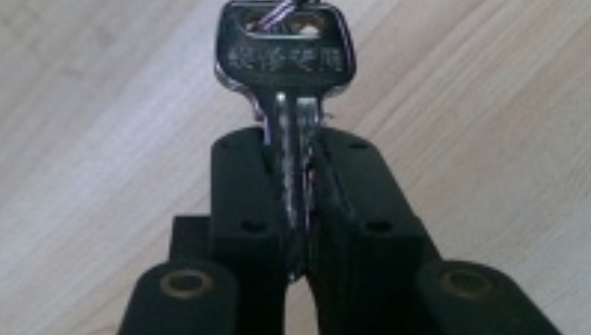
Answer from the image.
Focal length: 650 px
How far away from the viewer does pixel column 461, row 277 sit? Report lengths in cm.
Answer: Measured from the camera, pixel column 461, row 277 is 7.8 cm away.
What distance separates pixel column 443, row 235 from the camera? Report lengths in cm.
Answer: From where the picture was taken, pixel column 443, row 235 is about 21.1 cm away.
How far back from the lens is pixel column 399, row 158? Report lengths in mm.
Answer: The estimated depth of pixel column 399, row 158 from the camera is 211 mm.
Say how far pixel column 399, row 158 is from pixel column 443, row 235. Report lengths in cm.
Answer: Going straight from pixel column 399, row 158 to pixel column 443, row 235 covers 2.8 cm.
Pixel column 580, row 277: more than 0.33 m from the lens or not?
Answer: no
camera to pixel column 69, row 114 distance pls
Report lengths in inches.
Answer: The distance from the camera to pixel column 69, row 114 is 8.2 in.
